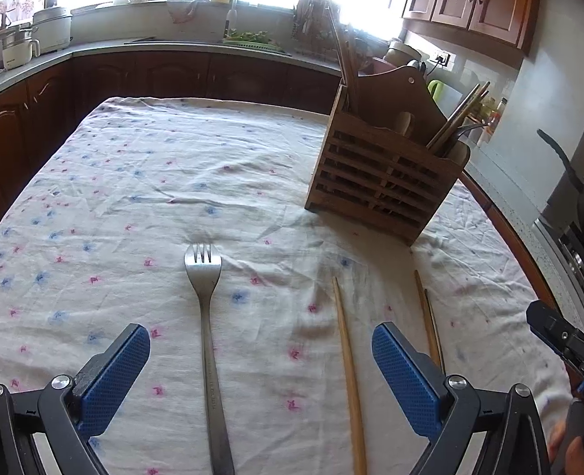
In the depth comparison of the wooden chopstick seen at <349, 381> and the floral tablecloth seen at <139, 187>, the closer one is the wooden chopstick.
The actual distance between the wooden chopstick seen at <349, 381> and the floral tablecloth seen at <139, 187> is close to 269mm.
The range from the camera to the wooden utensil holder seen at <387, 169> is 258mm.
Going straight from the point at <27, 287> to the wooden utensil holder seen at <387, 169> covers 344mm.
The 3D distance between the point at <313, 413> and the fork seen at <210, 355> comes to 79mm.
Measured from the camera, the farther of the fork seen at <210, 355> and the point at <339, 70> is the point at <339, 70>.
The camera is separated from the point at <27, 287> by 136mm.
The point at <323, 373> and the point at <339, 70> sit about 1314mm from each other.
